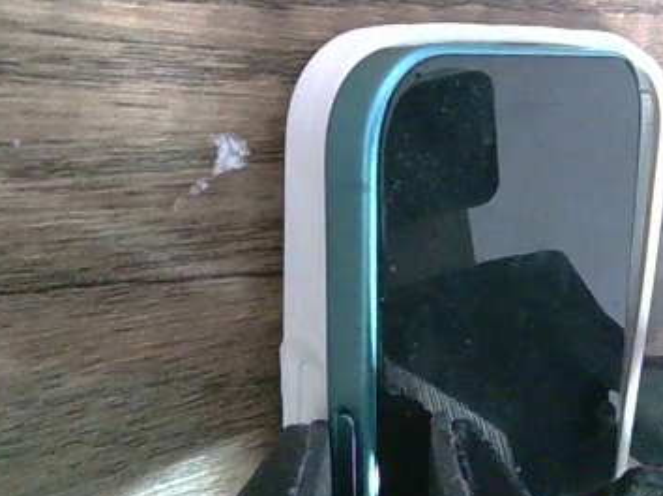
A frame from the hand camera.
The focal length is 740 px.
Camera frame question: should the TCP go up or down to point at the phone at [474, 165]? Move the hand up.
